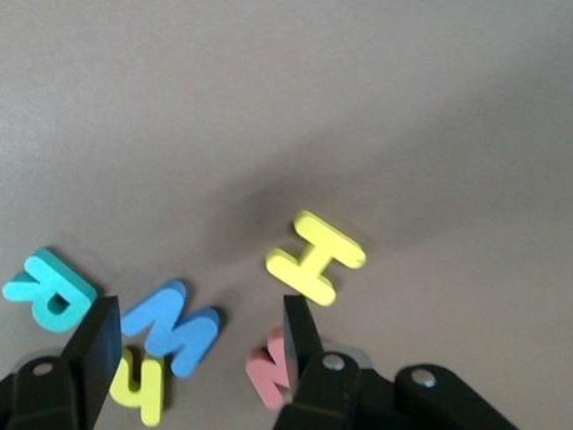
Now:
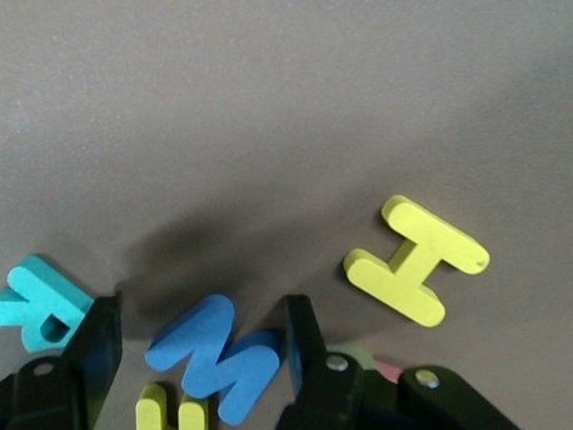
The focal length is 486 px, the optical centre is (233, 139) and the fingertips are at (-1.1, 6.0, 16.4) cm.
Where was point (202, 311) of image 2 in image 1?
[163, 291]
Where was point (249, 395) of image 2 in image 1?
[195, 355]
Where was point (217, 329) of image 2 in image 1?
[172, 304]
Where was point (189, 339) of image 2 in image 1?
[152, 311]
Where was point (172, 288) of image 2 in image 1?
[143, 272]
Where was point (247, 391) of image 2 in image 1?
[193, 352]
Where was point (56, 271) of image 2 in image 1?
[61, 260]
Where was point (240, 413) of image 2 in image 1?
[188, 369]
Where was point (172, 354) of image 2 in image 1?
[138, 322]
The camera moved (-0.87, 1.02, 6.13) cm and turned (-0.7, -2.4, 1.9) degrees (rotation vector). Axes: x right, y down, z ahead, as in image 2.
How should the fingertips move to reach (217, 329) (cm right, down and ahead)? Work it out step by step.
In image 1: (172, 304)
Lens distortion: small
Without the rotation = (172, 304) rotated by (0.7, 2.4, -1.9) degrees = (198, 298)
Parallax in y = 298 - 329 = -31 px
Pixels from centre = 298 - 139 = 159 px
Depth = (focal length * move down - pixels from centre * move ahead) / parallax = (486 * 1.02 - 159 * 6.13) / (-31) = (495.72 - 974.67) / (-31) = -478.95 / (-31) = 15.4 cm
Right of the camera = (x - centre x) * depth / focal length = (217 - 233) * 15.4 / 486 = -0.5 cm
Down from the camera = (y - centre y) * depth / focal length = (329 - 139) * 15.4 / 486 = 6.0 cm
From the fingertips = (right, down, depth) - fingertips = (-0.5, 6.0, 15.4) - (-1.1, 6.0, 16.4) = (0.6, 0.0, -1.0) cm
Is that point where the fingertips would close? yes
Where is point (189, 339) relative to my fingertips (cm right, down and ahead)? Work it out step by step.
In image 1: (152, 311)
Lens distortion: small
Without the rotation = (152, 311) rotated by (0.7, 2.4, -1.9) degrees = (179, 306)
Parallax in y = 306 - 339 = -33 px
Pixels from centre = 306 - 139 = 167 px
Depth = (focal length * move down - pixels from centre * move ahead) / parallax = (486 * 1.02 - 167 * 6.13) / (-33) = (495.72 - 1023.71) / (-33) = -527.99 / (-33) = 16.0 cm
Right of the camera = (x - centre x) * depth / focal length = (189 - 233) * 16.0 / 486 = -1.4 cm
Down from the camera = (y - centre y) * depth / focal length = (339 - 139) * 16.0 / 486 = 6.6 cm
From the fingertips = (right, down, depth) - fingertips = (-1.4, 6.6, 16.0) - (-1.1, 6.0, 16.4) = (-0.3, 0.6, -0.4) cm
Is that point where the fingertips would close? yes
